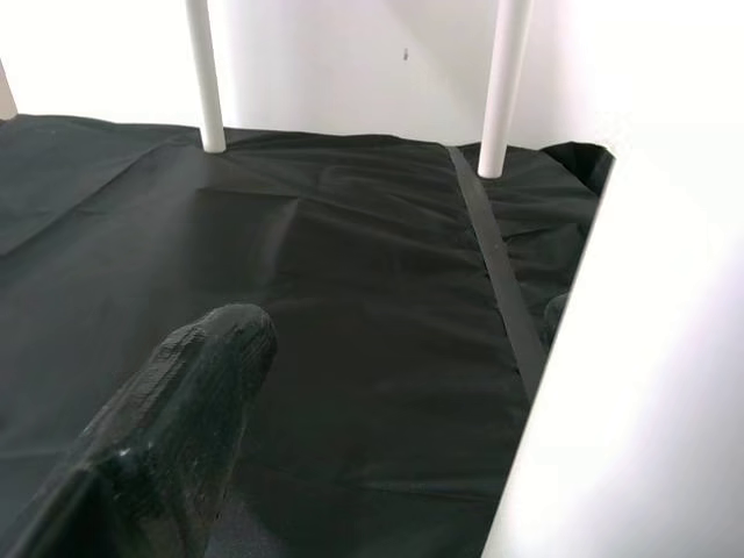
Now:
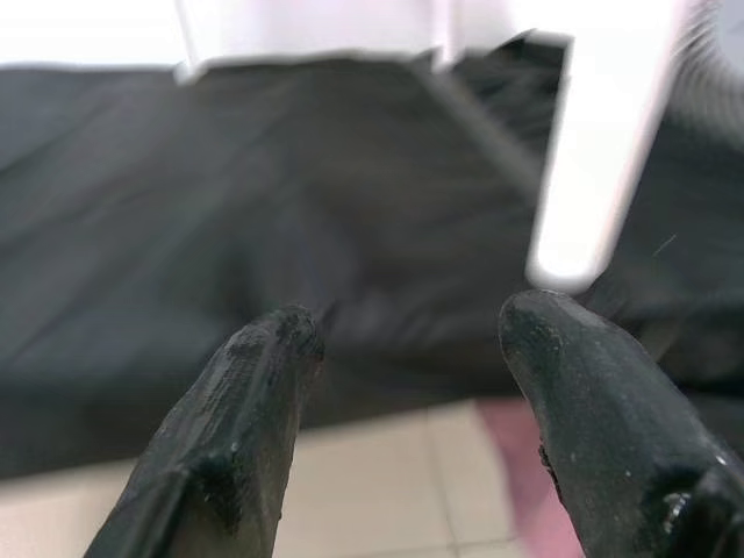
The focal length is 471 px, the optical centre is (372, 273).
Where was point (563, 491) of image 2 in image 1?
on the gripper
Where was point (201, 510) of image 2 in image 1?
on the gripper
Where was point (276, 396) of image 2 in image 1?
on the gripper
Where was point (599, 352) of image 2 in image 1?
on the gripper
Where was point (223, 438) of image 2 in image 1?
on the gripper
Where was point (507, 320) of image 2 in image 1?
on the gripper
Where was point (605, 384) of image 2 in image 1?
on the gripper
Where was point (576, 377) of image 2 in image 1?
on the gripper
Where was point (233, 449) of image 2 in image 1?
on the gripper
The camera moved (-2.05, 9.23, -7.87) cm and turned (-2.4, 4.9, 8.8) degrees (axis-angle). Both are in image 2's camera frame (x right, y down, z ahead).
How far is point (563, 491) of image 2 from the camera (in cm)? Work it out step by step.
Same point in image 1: it moves with the camera, so can't triangulate
Depth: about 7.5 cm
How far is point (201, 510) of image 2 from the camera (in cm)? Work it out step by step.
Same point in image 1: it moves with the camera, so can't triangulate
Depth: about 5.8 cm
